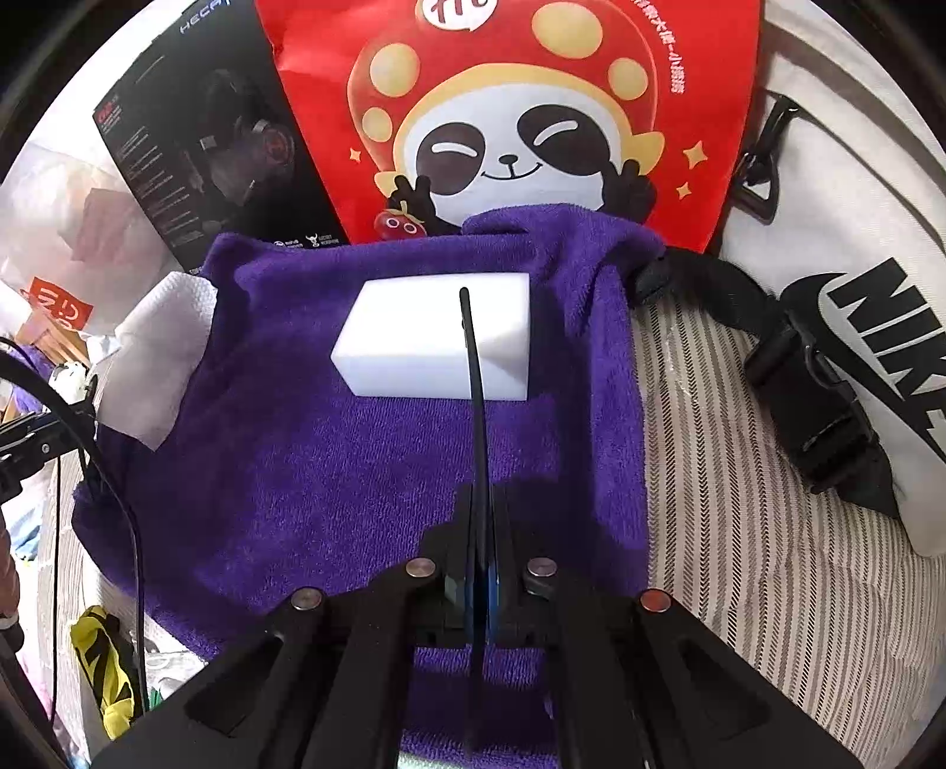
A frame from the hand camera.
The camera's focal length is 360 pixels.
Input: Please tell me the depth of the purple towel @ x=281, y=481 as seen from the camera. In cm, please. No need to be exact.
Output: Around 15 centimeters
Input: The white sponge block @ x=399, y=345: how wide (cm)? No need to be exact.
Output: Around 5 centimeters
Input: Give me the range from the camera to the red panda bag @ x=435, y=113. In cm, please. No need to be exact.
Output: Around 13 centimeters
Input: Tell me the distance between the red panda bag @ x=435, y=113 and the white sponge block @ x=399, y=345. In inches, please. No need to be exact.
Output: Around 4 inches
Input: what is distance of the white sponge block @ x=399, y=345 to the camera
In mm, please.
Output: Around 139 millimeters
